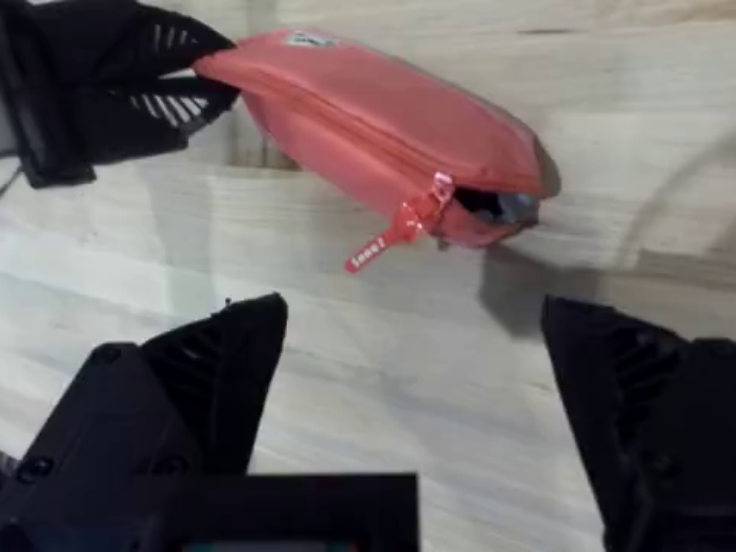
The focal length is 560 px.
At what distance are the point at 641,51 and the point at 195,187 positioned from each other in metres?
0.352

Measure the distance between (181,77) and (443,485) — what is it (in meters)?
0.314

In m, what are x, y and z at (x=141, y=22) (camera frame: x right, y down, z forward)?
(-0.127, -0.143, 0.325)

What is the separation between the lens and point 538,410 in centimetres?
34.6

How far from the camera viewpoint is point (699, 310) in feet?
0.949

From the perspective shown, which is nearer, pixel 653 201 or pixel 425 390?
pixel 653 201

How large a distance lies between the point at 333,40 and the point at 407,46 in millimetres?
47

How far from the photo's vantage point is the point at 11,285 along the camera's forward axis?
65.8 centimetres

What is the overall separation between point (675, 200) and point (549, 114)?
3.35 inches

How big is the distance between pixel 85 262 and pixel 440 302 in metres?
0.390

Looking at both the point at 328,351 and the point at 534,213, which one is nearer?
the point at 534,213

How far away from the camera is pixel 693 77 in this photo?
277mm

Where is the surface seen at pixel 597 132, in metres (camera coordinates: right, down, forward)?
(0.129, -0.081, 0.306)

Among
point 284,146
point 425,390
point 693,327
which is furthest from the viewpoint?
point 425,390

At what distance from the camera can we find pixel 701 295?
0.289 meters

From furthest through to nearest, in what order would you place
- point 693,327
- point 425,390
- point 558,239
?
point 425,390
point 558,239
point 693,327

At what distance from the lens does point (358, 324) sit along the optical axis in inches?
16.20

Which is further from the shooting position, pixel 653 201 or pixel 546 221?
pixel 546 221

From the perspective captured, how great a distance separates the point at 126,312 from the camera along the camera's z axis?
0.554 meters

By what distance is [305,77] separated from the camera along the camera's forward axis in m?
0.305

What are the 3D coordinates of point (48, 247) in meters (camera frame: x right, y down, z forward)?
(-0.331, -0.030, 0.610)

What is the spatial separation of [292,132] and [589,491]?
27.9cm

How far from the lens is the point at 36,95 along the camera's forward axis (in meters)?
0.305
